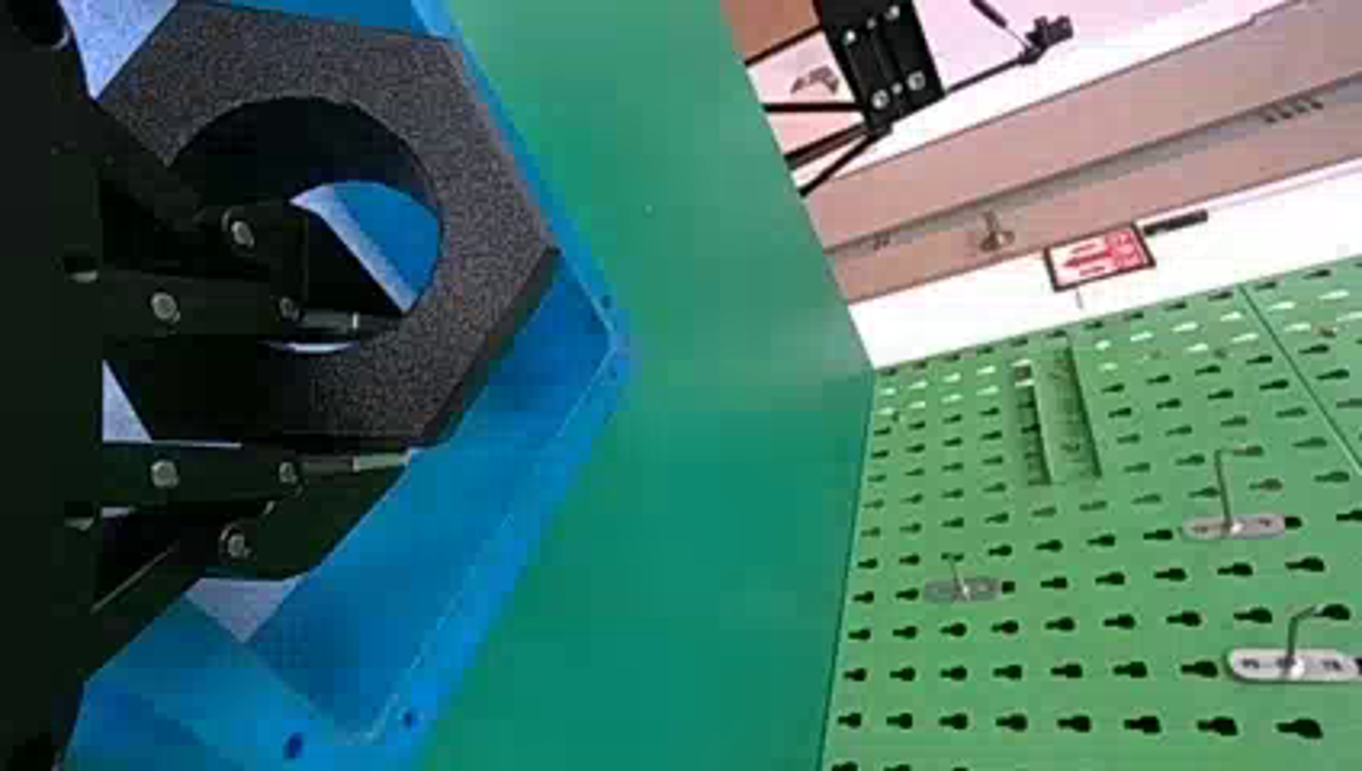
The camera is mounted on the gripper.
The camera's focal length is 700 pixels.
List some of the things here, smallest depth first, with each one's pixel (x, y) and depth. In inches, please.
- blue plastic bin: [354, 660], 8.7 in
- metal pegboard hook: [1289, 663], 21.3 in
- metal pegboard hook: [1228, 525], 25.9 in
- green metal pegboard: [1064, 544], 28.5 in
- metal pegboard hook: [958, 589], 29.2 in
- red and white sign: [1119, 252], 50.5 in

